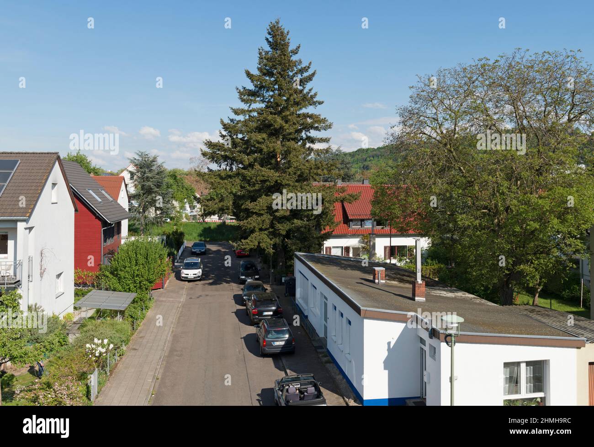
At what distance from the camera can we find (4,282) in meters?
16.6

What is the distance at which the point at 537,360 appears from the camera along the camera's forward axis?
12.8 m

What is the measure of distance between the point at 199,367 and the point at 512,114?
1815 cm

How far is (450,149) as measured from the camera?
22281 mm

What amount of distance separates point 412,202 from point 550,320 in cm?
953

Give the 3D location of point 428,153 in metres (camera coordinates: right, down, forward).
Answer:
(6.18, -3.27, 21.73)

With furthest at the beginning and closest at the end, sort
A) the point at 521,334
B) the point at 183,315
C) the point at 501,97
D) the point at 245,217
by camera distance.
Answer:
the point at 245,217 > the point at 183,315 > the point at 501,97 > the point at 521,334

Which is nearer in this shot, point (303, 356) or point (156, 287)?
point (303, 356)

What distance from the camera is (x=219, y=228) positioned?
2675 inches

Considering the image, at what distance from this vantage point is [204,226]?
67438 mm

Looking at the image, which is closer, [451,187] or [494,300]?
[451,187]

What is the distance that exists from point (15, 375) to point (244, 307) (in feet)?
46.2

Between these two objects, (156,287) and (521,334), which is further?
(156,287)

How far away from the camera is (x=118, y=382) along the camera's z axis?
16.4 m

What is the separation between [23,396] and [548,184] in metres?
20.9

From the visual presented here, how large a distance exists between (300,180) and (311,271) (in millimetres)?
11852

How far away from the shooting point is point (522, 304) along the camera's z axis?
29.2 meters

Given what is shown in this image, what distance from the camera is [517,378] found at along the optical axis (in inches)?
509

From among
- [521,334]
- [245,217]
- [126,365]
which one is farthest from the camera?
[245,217]

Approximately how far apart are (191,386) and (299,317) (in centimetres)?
985

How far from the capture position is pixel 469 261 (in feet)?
70.5

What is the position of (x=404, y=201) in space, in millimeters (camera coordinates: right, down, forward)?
(5782, -1203, 24828)

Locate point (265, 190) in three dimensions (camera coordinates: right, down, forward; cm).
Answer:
(-222, -236, 3272)
